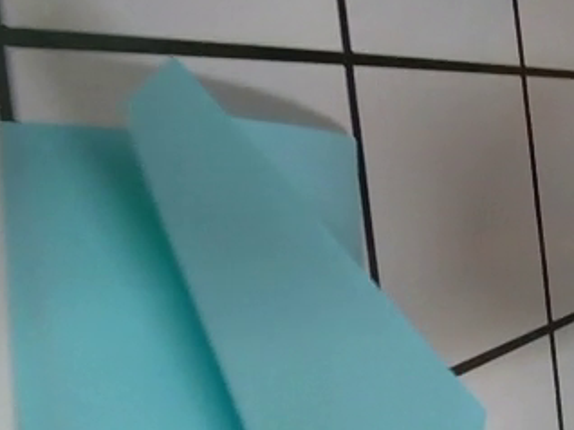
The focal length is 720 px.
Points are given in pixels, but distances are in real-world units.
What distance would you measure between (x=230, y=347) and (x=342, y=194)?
0.194ft

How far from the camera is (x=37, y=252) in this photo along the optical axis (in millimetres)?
141

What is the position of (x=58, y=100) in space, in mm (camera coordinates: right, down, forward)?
(-46, -23, 146)

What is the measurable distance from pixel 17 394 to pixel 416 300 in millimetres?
123

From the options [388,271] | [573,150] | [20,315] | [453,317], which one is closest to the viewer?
[20,315]

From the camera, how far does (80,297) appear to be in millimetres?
146

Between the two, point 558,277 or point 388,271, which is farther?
point 558,277

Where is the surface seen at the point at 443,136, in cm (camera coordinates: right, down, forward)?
(5.1, -2.6, 23.4)

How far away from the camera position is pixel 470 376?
0.236m

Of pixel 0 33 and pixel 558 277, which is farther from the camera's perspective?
pixel 558 277

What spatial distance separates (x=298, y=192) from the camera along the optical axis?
7.39 inches

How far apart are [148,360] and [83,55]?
66mm

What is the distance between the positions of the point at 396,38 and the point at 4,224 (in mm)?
133

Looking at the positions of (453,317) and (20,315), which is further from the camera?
(453,317)

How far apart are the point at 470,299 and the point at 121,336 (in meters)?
0.130

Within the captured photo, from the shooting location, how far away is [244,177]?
16.1 centimetres

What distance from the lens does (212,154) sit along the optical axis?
0.522 ft

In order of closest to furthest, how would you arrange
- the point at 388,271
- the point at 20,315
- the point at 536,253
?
the point at 20,315
the point at 388,271
the point at 536,253

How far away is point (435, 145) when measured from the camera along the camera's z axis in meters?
0.230

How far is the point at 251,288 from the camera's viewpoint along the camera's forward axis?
0.161 m

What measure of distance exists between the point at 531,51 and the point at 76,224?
0.664 ft

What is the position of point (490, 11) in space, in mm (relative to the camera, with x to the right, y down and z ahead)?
(74, -74, 259)

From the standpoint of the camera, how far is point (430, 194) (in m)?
0.227
